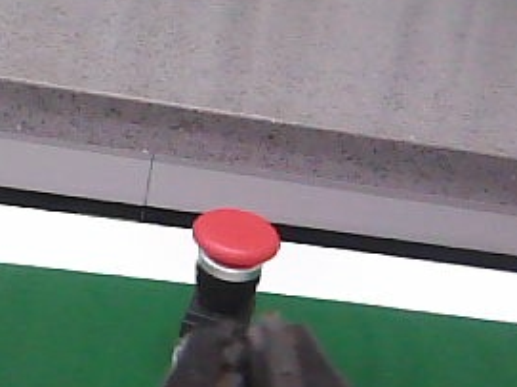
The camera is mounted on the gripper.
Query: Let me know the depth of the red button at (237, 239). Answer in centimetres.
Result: 37.7
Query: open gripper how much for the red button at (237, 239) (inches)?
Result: 1.4
